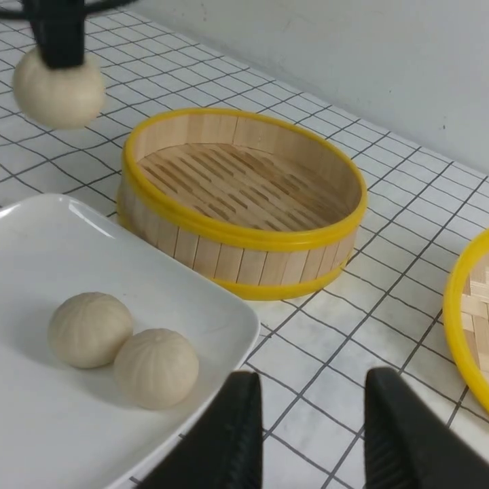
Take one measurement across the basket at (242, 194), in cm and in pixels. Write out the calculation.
Actual size ~ 22.4 cm
Edges: (133, 132), (349, 256)
Size in pixels = sqrt((349 - 133)**2 + (256 - 132)**2) = 249 px
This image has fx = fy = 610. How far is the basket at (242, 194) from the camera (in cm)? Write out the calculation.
Depth = focal length * actual size / size in pixels = 610 * 22.4 / 249 = 54.9 cm
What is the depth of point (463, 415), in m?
0.449
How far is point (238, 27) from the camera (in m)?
0.926
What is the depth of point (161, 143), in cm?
59.9
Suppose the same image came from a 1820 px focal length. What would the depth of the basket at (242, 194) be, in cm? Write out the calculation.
Depth = focal length * actual size / size in pixels = 1820 * 22.4 / 249 = 163.7 cm
